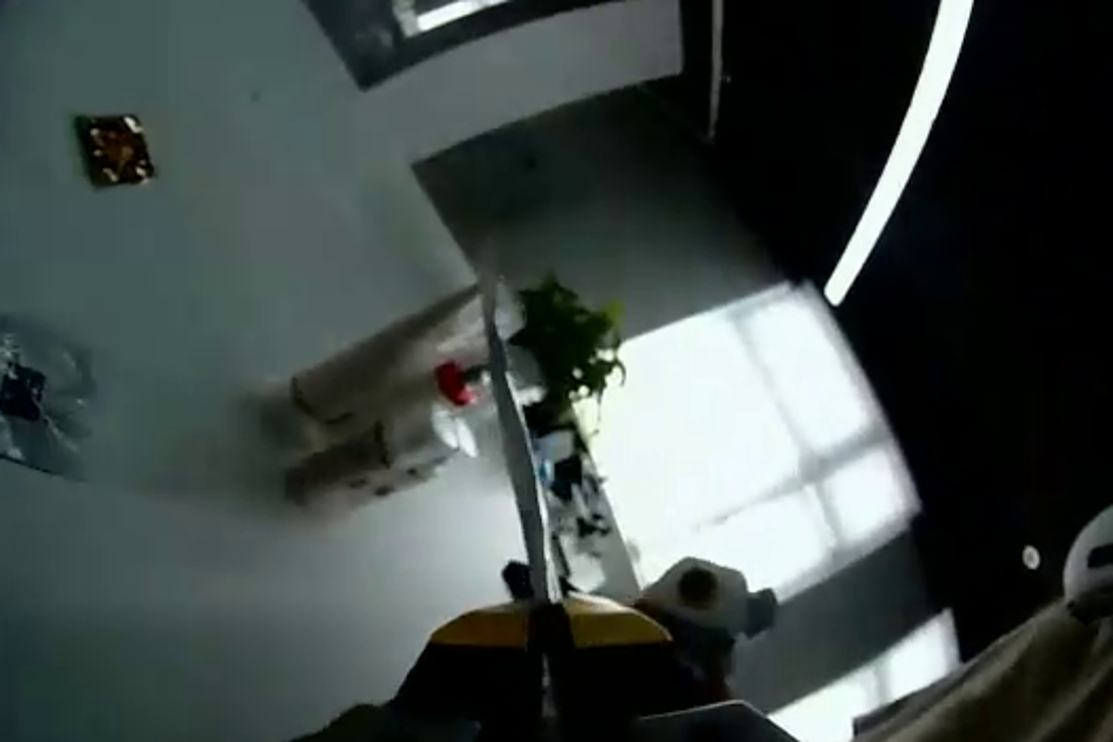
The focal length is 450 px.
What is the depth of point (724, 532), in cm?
211.7
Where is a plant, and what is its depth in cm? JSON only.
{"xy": [572, 342], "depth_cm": 108.3}
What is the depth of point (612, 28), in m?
1.90
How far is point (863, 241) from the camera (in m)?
1.67
